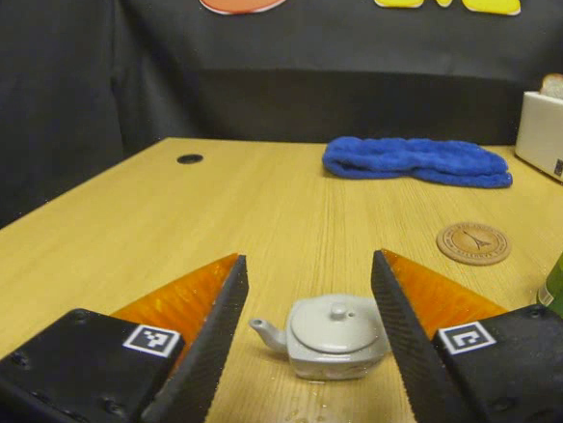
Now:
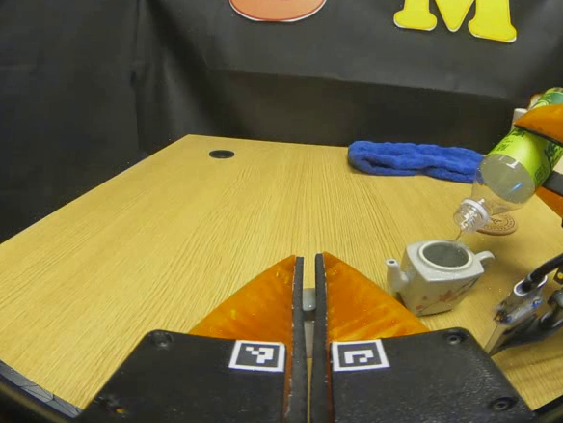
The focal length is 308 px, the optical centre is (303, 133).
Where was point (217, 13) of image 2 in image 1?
[186, 10]
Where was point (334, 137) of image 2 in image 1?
[322, 133]
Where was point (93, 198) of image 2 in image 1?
[50, 209]
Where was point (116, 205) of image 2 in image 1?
[66, 217]
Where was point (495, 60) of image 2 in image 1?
[496, 36]
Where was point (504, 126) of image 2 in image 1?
[513, 113]
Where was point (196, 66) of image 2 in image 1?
[171, 67]
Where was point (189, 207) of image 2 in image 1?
[129, 219]
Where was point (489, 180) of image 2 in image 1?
moved
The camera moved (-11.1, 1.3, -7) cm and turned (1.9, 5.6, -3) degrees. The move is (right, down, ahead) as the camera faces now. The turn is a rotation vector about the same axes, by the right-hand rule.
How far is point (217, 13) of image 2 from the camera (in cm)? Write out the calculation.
Match in image 1: (186, 10)
Lens distortion: too large to triangulate
Depth ≈ 72.8 cm
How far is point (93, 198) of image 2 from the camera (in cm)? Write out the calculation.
Match in image 1: (50, 209)
Lens distortion: too large to triangulate
Depth ≈ 35.6 cm
